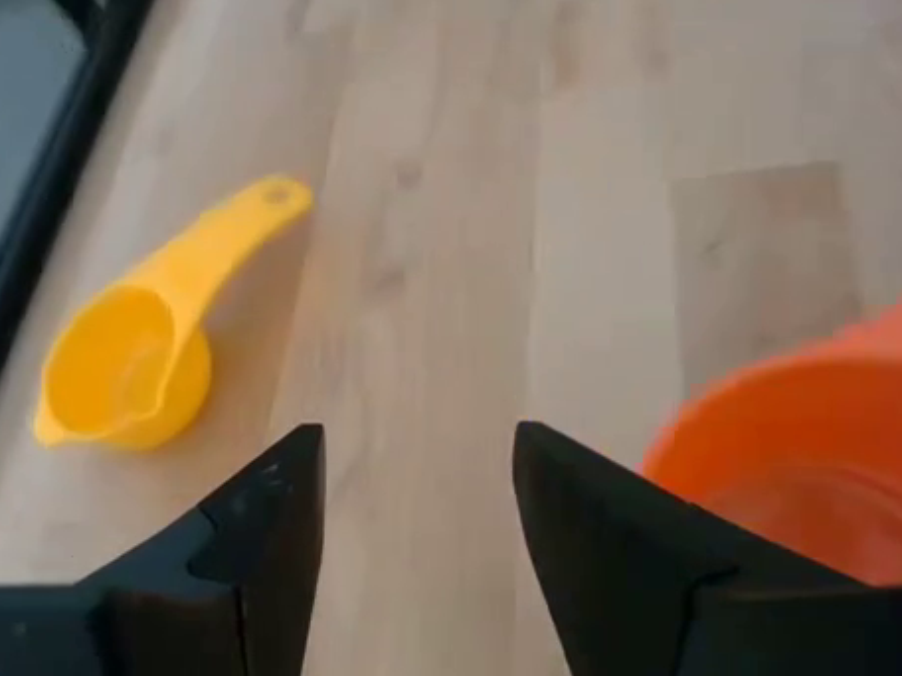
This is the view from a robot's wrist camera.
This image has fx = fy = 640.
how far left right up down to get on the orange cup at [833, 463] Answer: right: 4.4 inches and down: 1.1 inches
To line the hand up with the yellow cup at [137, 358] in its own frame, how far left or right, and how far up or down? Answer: left: 4.0 inches and down: 1.4 inches
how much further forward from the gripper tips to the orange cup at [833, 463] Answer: 1.9 inches
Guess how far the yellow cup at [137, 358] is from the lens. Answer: 10.1 inches
